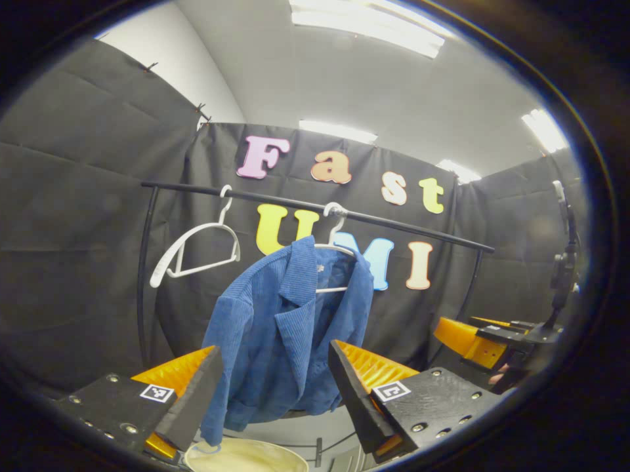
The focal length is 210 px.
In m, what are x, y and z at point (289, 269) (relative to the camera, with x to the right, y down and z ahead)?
(-0.039, 0.059, 0.316)

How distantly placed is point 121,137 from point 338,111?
116.61 inches

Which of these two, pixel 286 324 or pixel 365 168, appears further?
pixel 365 168

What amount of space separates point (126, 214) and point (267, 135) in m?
1.024

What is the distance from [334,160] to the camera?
124.5 centimetres

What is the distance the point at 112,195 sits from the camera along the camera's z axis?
1.855 feet

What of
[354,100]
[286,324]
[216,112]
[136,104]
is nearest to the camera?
[286,324]

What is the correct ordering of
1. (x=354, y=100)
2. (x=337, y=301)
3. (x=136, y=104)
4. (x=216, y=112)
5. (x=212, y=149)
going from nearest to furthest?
(x=337, y=301), (x=136, y=104), (x=212, y=149), (x=216, y=112), (x=354, y=100)

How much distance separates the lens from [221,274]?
3.284 ft

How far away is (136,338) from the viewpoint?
0.654 meters

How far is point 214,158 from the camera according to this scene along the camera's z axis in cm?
113.3

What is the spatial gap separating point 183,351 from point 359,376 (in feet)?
4.283

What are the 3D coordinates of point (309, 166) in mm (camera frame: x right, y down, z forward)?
(-20, -490, 1230)

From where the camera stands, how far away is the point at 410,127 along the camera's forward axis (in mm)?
2544

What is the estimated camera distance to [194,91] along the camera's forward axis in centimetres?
134.3

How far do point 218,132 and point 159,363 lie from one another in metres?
1.777

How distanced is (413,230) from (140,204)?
1.138 meters

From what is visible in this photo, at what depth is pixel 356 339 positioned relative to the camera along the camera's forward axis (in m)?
0.445

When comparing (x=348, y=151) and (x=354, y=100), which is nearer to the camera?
(x=348, y=151)

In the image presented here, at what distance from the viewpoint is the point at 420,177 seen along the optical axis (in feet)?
4.180

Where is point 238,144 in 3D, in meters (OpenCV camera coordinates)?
(-0.477, -0.697, 1.193)

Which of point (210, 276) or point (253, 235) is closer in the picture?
point (210, 276)

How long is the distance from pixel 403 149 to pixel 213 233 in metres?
3.577
